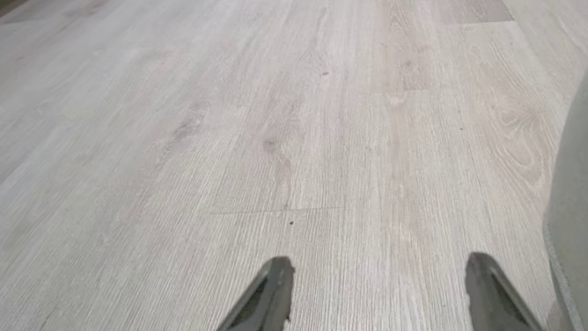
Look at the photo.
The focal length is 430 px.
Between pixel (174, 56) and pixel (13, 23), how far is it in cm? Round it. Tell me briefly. roughly 77cm
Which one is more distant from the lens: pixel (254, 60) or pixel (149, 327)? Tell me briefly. Looks like pixel (254, 60).
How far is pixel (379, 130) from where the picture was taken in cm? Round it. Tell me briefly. Roughly 72cm.
